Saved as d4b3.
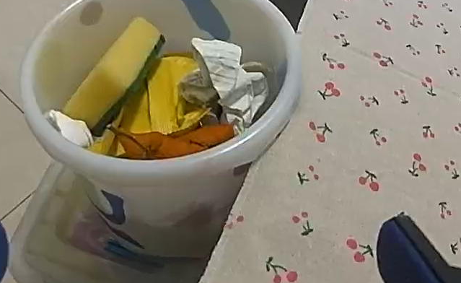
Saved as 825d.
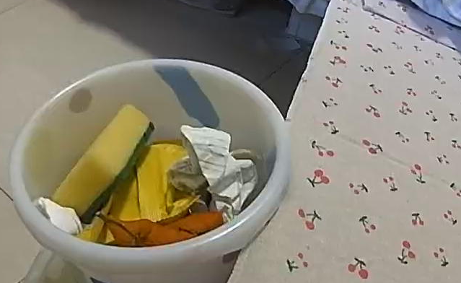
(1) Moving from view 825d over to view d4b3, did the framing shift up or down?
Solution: down
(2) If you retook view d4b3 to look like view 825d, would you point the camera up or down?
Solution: up
